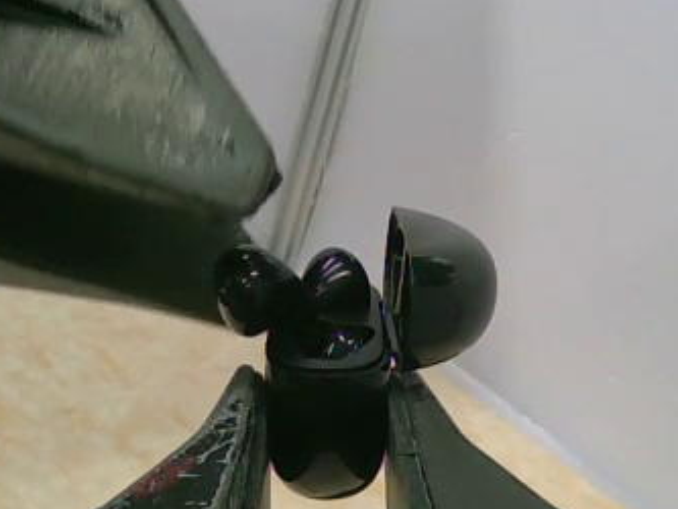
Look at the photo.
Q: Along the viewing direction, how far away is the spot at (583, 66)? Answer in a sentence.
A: Relative to the camera, the spot at (583, 66) sits at a depth of 72.0 cm.
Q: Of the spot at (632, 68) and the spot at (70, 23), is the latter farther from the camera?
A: no
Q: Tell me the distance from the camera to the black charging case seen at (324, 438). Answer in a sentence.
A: Measured from the camera, the black charging case seen at (324, 438) is 12.5 cm away.
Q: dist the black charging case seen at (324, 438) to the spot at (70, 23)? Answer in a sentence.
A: The vector from the black charging case seen at (324, 438) to the spot at (70, 23) has a length of 7.4 cm.
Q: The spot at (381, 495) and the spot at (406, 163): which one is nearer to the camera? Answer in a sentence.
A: Depth-wise, of the spot at (381, 495) and the spot at (406, 163), the nearer is the spot at (381, 495).
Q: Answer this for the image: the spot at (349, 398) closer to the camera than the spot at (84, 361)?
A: yes
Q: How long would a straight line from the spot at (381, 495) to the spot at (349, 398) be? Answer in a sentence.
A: As the crow flies, the spot at (381, 495) to the spot at (349, 398) is 50.1 cm.
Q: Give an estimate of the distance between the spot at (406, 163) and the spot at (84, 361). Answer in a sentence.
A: Taking depth into account, the spot at (406, 163) and the spot at (84, 361) are 41.3 cm apart.
